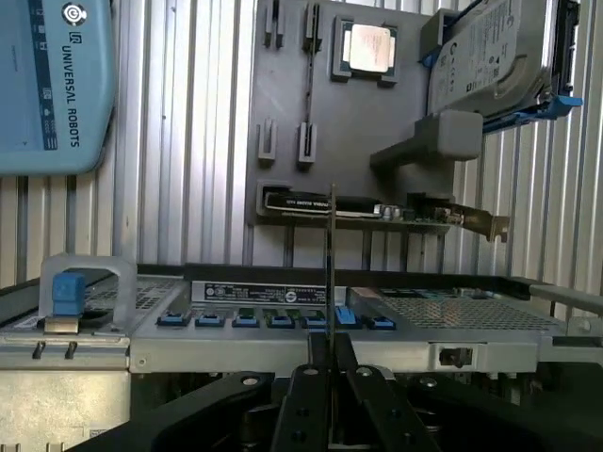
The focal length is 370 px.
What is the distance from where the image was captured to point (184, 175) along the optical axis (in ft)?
1.130

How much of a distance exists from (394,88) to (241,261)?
22.7 cm

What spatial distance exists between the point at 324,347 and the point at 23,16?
0.348 m

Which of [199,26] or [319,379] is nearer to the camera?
[319,379]

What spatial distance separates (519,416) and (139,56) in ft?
1.238

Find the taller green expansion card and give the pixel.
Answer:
(377, 210)

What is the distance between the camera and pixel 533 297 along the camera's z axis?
1.090 feet

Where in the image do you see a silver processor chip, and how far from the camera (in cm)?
(367, 48), 34.6 cm

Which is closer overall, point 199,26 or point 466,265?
point 199,26

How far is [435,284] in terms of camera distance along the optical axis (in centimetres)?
37.0

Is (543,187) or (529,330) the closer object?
(529,330)

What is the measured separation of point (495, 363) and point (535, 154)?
0.286 metres

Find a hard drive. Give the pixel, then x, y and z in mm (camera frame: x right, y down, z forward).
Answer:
(485, 56), at (142, -133, 282)

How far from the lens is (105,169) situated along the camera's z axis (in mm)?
334

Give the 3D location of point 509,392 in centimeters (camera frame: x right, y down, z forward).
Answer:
(21.5, 16.7, 37.9)

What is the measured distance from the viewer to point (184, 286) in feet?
1.022

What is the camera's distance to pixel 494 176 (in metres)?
0.392

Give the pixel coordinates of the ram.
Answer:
(330, 268)

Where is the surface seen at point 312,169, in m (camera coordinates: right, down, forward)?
(0.011, -0.059, 0.356)

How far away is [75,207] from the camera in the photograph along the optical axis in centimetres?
33.1

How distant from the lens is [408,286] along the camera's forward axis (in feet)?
1.197
